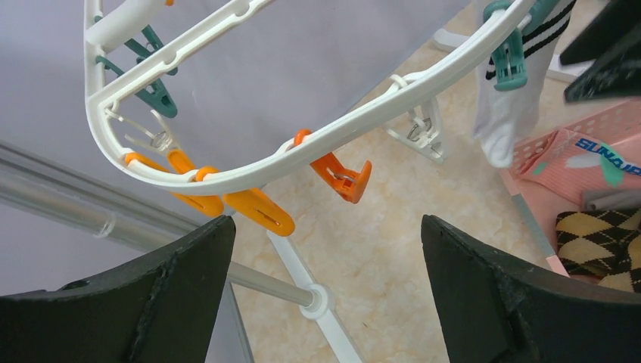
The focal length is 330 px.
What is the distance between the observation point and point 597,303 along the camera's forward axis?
51mm

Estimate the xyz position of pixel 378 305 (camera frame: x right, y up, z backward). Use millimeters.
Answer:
(89, -191, -502)

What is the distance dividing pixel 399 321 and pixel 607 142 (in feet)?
1.220

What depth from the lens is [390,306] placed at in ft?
1.615

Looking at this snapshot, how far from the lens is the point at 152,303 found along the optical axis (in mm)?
82

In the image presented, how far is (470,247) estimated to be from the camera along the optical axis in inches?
3.96

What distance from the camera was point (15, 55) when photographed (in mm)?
453

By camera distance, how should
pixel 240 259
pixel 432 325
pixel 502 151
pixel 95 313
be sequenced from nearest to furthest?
pixel 95 313, pixel 502 151, pixel 432 325, pixel 240 259

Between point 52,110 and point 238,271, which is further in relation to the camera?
point 52,110

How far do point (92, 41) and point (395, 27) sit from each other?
0.555 metres

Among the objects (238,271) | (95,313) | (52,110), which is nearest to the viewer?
(95,313)

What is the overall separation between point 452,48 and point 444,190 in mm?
300

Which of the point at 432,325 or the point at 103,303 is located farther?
the point at 432,325

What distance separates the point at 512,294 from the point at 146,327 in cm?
8.7

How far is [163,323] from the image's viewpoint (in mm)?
87

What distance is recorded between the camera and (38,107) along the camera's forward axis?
0.502 metres

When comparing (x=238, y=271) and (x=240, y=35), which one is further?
(x=240, y=35)

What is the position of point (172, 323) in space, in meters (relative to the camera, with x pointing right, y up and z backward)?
(-0.042, -0.040, -0.092)

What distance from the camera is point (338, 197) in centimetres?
63.3

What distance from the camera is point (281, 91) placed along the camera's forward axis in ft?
2.144

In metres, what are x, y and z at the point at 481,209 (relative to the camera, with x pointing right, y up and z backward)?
(0.241, -0.041, -0.483)

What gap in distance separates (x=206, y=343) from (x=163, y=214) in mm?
656

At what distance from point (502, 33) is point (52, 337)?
0.202 m
